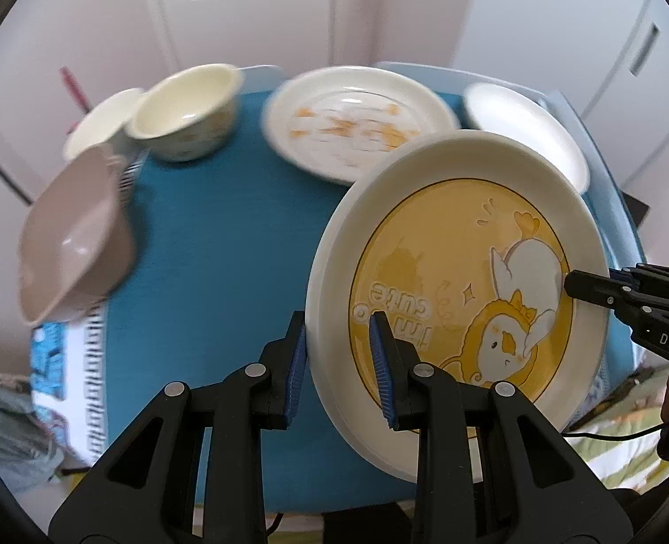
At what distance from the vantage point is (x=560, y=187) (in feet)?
0.395

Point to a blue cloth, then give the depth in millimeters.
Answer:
(216, 227), 207 millimeters

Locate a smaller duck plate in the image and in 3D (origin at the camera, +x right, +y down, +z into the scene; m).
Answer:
(358,121), at (0.021, -0.137, 0.221)

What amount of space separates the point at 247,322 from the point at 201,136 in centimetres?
15.8

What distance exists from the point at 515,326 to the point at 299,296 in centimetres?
14.2

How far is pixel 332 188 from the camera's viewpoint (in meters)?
0.220

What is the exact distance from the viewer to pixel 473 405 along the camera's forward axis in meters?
0.063

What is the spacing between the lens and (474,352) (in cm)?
12.8

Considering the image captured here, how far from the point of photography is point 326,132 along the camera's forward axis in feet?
0.713

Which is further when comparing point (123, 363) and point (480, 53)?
point (480, 53)

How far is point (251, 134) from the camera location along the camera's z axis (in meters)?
0.240

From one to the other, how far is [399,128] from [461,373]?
21.0cm

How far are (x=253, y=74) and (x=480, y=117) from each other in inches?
10.12

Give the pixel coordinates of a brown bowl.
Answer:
[72,241]

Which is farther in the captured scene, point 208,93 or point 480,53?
point 480,53

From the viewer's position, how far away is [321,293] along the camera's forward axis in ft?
0.354

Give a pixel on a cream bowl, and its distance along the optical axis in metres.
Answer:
(185, 110), 0.214 metres

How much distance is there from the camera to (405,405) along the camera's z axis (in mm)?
66

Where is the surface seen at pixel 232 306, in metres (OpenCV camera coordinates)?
(-0.073, 0.025, 0.185)

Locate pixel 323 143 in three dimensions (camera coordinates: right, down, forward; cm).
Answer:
(-1.0, -10.9, 21.3)

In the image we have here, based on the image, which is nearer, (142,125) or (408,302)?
(408,302)
